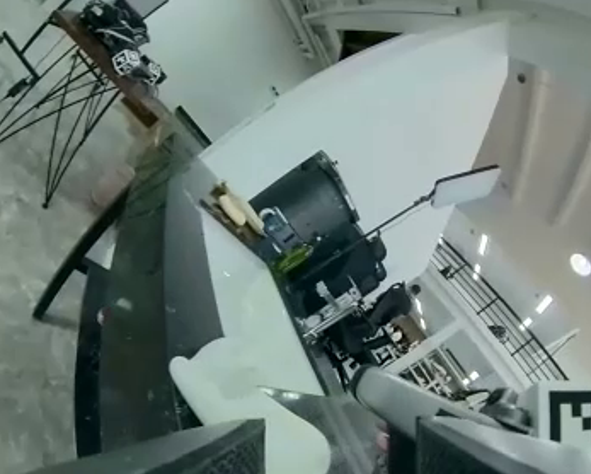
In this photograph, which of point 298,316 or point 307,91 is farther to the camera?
point 307,91

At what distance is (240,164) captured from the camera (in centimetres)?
137.6

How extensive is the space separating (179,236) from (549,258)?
6822 mm

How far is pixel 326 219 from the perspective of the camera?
5.830ft

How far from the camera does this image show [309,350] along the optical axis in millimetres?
579

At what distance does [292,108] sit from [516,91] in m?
5.405

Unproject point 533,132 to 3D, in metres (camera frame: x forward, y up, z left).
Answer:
(3.891, 2.450, -4.648)

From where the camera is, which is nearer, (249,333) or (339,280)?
(249,333)

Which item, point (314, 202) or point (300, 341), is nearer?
point (300, 341)

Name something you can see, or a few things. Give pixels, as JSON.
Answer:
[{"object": "soap dish", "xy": [240, 391]}]

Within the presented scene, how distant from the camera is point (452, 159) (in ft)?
8.623

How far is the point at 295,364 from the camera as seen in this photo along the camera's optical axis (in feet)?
1.547

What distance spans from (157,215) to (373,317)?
7.253ft

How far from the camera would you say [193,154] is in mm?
788

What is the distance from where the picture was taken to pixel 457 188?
134.2 centimetres

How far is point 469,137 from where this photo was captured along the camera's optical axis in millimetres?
2560

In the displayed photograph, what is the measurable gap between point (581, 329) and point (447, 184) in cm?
575.6

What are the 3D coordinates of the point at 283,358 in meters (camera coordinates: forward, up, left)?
(0.443, -0.223, 0.028)
